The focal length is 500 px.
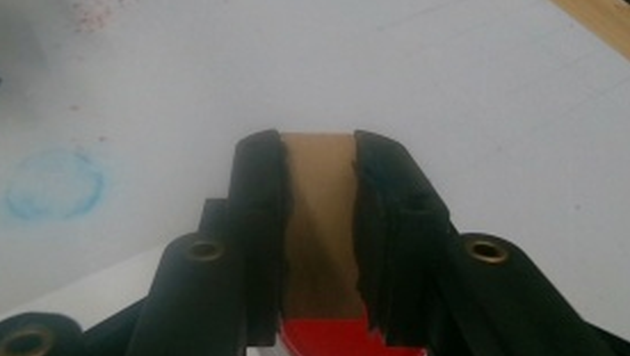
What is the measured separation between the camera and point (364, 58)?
1.114 feet

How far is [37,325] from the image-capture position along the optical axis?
0.197 feet

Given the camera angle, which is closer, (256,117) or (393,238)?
(393,238)

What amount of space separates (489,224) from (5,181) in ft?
0.855

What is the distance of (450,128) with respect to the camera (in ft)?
1.038

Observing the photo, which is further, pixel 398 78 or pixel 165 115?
pixel 398 78

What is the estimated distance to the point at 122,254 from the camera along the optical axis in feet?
0.778

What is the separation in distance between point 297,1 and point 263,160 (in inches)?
11.73

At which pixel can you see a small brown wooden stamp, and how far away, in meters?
[318,222], 0.097 meters

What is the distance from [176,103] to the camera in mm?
292

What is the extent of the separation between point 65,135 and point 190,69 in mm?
87

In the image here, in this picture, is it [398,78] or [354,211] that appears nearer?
[354,211]

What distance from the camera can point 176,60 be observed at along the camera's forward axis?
311 millimetres

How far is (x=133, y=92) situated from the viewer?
292 mm

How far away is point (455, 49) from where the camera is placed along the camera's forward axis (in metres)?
0.359

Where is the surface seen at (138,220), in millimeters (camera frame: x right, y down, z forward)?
(-90, 22, 248)

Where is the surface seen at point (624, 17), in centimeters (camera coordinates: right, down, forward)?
(26.6, -14.0, 44.3)

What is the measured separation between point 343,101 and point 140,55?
0.438 feet
